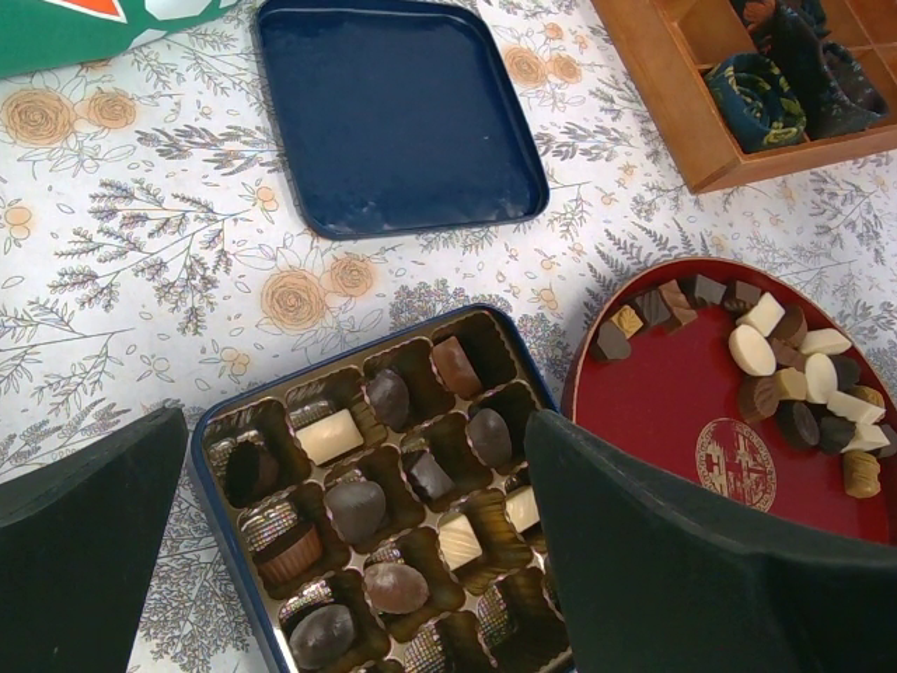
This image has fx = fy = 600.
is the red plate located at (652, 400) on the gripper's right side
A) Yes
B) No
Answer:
A
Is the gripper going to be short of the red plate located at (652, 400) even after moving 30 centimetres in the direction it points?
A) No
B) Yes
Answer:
A
